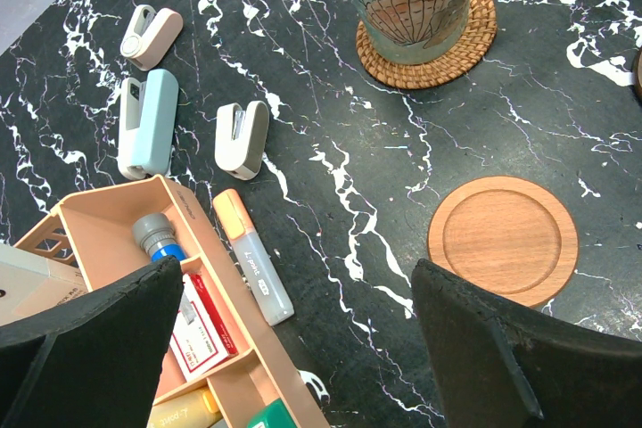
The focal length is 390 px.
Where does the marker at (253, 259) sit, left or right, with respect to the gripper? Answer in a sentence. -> Relative to the gripper, the marker at (253, 259) is on the left.
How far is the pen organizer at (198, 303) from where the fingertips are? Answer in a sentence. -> The gap between the jaw tips and the pen organizer at (198, 303) is about 0.153 metres.
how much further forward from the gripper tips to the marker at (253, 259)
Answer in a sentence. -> The fingertips would draw even with the marker at (253, 259) after a forward move of 0.086 metres.
